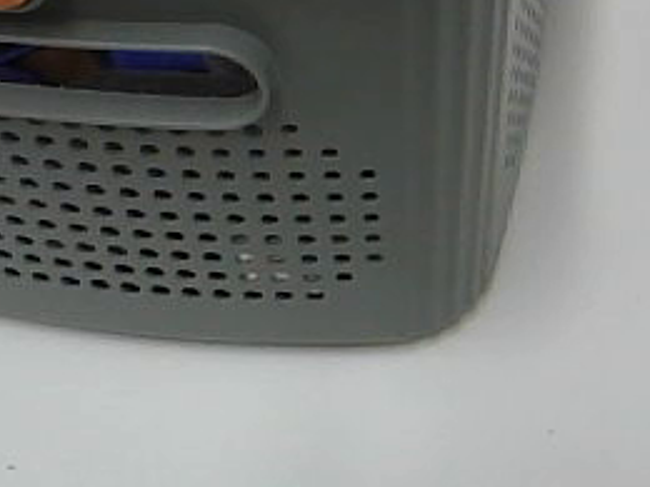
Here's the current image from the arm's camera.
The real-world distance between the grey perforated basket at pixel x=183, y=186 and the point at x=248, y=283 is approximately 5.2 cm.
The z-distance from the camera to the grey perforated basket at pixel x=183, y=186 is 36.7 cm.
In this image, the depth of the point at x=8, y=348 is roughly 44.9 cm.
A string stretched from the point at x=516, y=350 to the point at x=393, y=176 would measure 10.2 cm.
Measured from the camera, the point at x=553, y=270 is 44.9 cm away.
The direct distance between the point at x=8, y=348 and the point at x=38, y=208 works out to 8.0 cm.
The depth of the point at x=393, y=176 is 35.9 cm.
